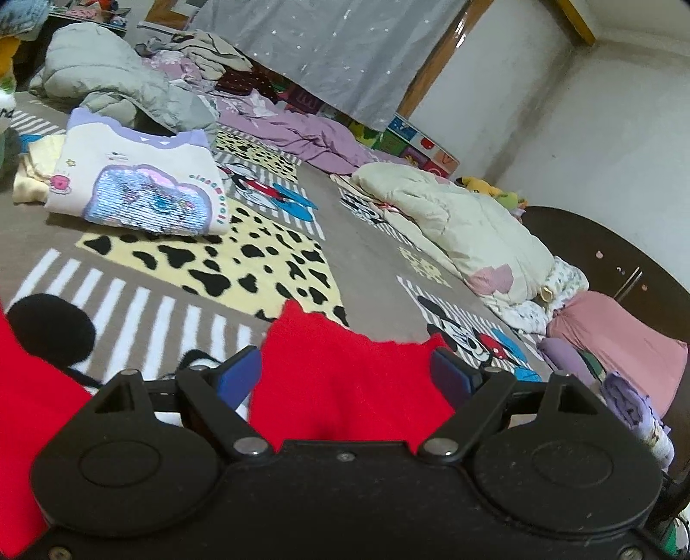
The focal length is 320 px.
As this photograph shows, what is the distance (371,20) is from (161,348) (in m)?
1.69

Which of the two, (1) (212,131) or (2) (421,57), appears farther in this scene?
(2) (421,57)

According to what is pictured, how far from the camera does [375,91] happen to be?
139.1cm

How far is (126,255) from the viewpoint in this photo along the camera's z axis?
0.813 ft

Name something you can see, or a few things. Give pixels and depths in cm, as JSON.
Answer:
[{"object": "patterned rug", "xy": [207, 267], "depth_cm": 30.9}]

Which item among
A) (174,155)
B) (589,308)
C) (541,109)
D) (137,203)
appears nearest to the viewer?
(137,203)

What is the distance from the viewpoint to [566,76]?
58.60 inches

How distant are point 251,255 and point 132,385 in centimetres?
31.3

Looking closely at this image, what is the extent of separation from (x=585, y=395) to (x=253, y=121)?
1215 millimetres

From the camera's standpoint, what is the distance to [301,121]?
1.20 meters

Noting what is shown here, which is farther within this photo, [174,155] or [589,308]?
[589,308]

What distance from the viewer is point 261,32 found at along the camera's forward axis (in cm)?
114.6

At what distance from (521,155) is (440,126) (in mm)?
599

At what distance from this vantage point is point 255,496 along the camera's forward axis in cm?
4.6

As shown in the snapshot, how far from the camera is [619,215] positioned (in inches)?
42.91

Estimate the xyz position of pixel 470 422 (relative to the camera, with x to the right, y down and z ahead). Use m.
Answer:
(0.029, 0.034, 0.066)

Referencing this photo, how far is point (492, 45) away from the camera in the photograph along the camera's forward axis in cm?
142.0

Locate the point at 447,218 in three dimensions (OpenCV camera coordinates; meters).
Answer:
(0.322, -0.191, 0.990)
